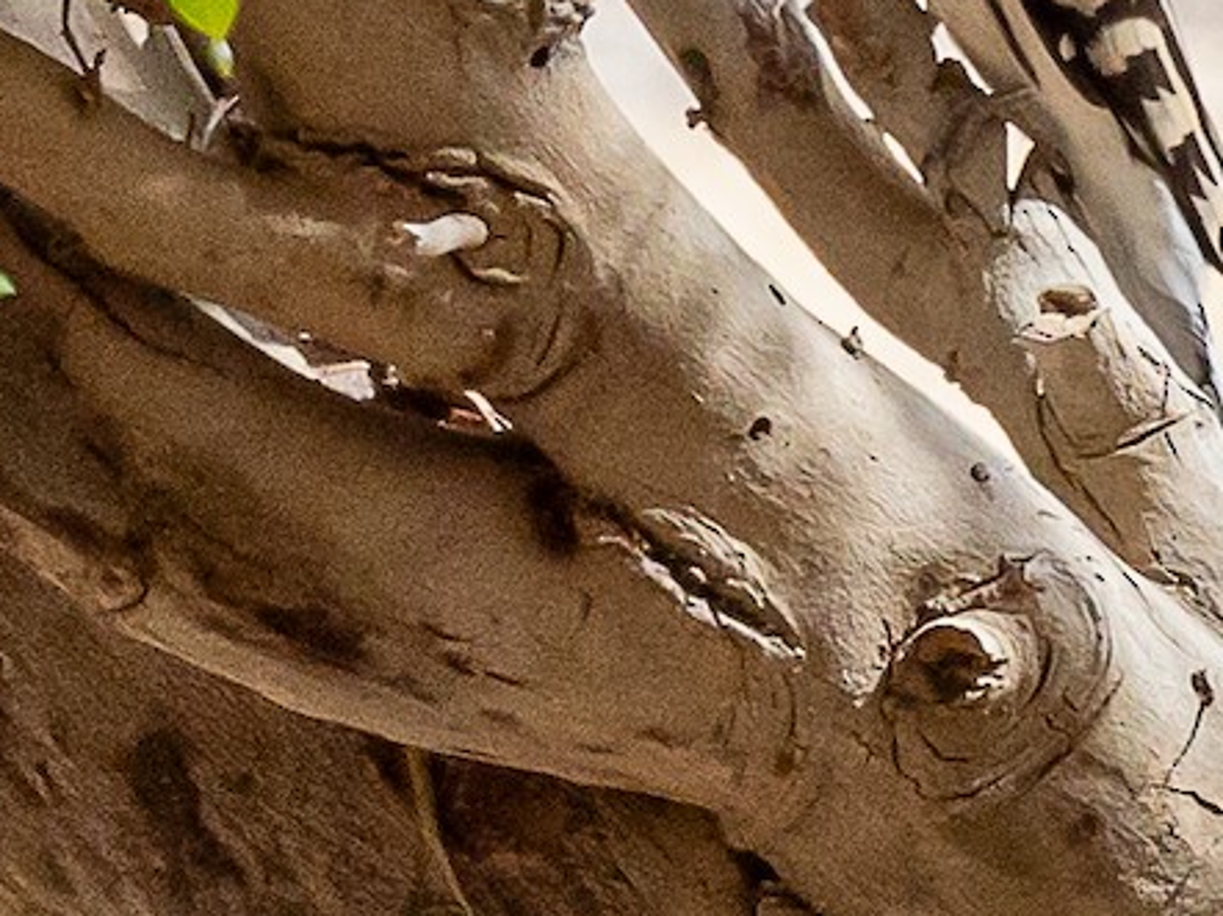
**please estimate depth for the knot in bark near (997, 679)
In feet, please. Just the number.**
5.5

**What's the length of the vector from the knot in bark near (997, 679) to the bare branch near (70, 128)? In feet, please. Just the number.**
0.8

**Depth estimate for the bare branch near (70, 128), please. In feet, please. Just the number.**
5.2

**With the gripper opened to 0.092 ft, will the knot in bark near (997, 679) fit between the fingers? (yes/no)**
No.

